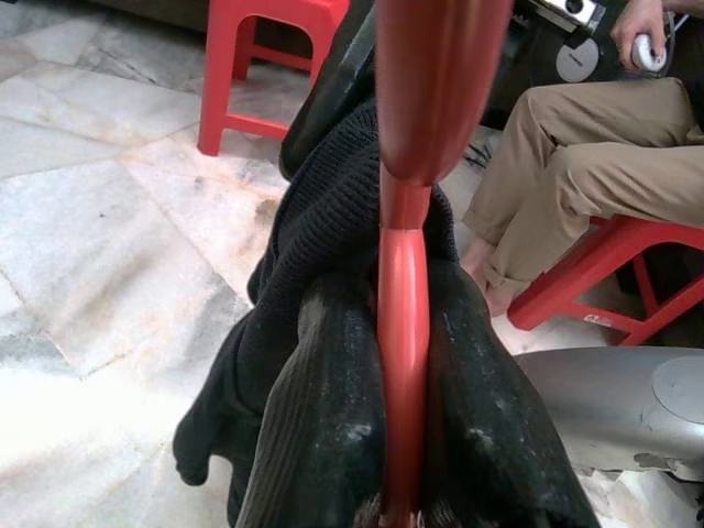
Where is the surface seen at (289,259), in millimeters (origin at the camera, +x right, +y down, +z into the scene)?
(-15, -1, 102)

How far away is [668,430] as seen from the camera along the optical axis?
0.271m

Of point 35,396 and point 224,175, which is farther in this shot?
point 224,175

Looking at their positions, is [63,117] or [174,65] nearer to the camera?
[63,117]

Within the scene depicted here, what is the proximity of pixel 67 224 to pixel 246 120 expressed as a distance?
18.14 inches

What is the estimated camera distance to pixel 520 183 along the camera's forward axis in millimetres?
932

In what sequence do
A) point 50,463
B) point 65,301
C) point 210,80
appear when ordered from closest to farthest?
1. point 50,463
2. point 65,301
3. point 210,80

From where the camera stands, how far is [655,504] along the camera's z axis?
97.9 cm

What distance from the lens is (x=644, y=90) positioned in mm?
885

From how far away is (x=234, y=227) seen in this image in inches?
41.43

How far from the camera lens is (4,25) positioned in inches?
46.55

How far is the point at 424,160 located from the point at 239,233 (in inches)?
40.49

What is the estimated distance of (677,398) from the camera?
27.2cm

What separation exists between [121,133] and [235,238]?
40.5 centimetres

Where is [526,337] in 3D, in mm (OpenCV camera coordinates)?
(425, 183, 1113)

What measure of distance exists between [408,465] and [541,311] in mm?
1089

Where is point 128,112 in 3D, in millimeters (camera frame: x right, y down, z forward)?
(-590, -391, 1135)

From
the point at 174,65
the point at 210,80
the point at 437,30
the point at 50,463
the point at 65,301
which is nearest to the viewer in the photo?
the point at 437,30

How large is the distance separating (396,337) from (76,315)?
0.944 meters

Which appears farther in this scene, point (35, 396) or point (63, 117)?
point (63, 117)

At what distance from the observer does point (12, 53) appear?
1.138 metres

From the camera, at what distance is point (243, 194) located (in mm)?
1113

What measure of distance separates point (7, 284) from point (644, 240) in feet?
4.045
